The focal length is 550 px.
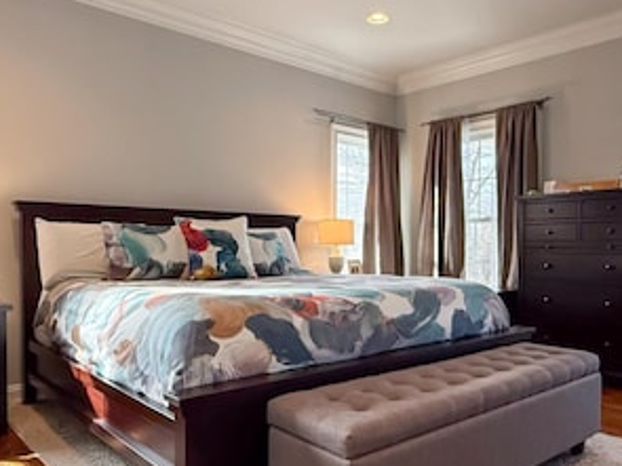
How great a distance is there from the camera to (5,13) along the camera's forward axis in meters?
3.43

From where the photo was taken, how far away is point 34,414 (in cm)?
317

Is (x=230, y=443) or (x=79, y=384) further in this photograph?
(x=79, y=384)

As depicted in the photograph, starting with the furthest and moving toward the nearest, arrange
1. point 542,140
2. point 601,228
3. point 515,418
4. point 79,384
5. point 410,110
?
point 410,110
point 542,140
point 601,228
point 79,384
point 515,418

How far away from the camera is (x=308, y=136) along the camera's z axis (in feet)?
16.4

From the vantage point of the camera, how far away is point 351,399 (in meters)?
1.82

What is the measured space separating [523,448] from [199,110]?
3271 millimetres

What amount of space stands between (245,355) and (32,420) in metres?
1.85

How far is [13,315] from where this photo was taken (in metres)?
3.40

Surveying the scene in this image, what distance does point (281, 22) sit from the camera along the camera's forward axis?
4.33m

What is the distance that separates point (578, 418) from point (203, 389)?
5.52ft

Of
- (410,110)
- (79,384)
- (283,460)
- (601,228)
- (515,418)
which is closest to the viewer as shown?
(283,460)

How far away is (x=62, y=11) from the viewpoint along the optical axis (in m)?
3.65

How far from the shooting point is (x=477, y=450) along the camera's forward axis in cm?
187

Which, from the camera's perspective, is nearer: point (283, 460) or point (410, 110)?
point (283, 460)

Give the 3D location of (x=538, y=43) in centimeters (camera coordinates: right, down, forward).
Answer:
(187, -154, 455)

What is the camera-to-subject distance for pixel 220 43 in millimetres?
4406

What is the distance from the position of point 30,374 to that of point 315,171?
2.79 metres

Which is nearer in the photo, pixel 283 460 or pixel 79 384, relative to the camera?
pixel 283 460

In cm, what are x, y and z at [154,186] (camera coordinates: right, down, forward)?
(-111, -32, 403)

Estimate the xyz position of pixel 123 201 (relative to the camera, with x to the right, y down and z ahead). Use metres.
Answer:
(-1.29, -0.21, 3.88)

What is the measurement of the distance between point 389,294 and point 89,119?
243 centimetres

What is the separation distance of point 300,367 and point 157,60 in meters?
2.87
